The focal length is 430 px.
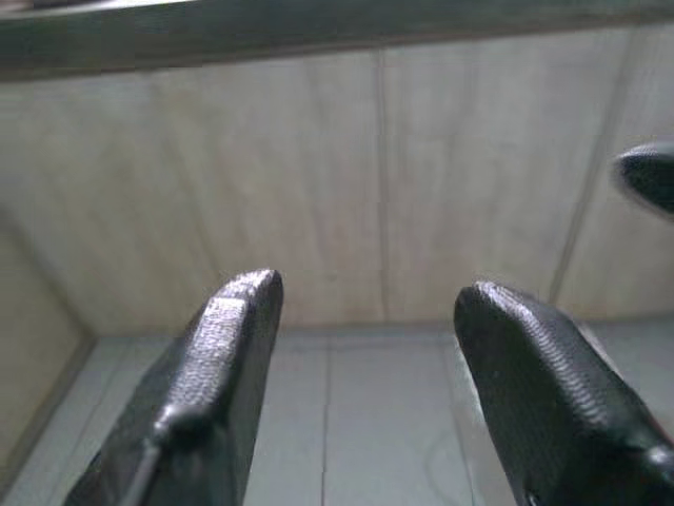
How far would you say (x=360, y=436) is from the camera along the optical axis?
929 mm

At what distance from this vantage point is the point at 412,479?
85.3cm

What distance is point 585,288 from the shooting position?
1030mm

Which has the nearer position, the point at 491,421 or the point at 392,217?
the point at 491,421

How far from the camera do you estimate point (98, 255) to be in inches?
38.31

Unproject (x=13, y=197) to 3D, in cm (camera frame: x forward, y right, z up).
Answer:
(88.2, -68.2, 11.4)

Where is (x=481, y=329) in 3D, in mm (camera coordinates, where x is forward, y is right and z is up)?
(88, 29, -16)

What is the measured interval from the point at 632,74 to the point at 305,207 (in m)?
0.621

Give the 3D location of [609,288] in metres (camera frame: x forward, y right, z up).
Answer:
(1.029, 0.647, -0.086)

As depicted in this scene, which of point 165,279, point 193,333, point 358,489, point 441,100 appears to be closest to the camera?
point 193,333

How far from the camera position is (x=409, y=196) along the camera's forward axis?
2.856 ft

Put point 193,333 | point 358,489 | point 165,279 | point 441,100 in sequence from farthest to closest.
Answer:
point 165,279, point 358,489, point 441,100, point 193,333

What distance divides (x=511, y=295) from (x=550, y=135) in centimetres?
81.4

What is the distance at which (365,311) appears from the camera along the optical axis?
3.582ft

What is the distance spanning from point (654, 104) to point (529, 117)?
0.701 ft

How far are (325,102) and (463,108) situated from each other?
243 mm

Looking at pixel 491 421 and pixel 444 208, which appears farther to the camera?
pixel 444 208

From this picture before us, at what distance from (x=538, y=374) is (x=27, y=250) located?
116.5 cm

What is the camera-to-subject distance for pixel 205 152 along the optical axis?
81.2 cm

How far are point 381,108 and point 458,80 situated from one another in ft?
0.446

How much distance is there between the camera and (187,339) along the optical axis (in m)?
0.067

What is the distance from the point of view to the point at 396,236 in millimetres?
936

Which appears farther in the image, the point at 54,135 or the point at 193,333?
the point at 54,135
